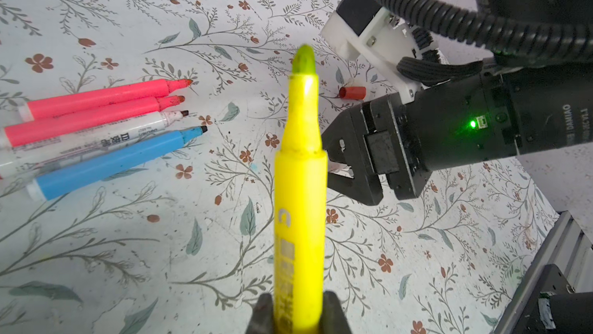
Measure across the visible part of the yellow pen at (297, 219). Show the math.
Real span ≈ 1.2 cm
Opposite edges: (274, 219), (324, 220)
Span in pixels = √((324 − 274)² + (220 − 219)²) = 50 px
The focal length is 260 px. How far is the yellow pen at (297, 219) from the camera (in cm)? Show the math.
Distance from the camera = focal length × real span ÷ span in pixels = 260 × 1.2 ÷ 50 = 6.2 cm
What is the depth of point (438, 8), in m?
0.101
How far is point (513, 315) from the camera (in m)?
0.332
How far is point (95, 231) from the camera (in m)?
0.178
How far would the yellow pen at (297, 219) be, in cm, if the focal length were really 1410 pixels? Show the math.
Distance from the camera = focal length × real span ÷ span in pixels = 1410 × 1.2 ÷ 50 = 33.8 cm
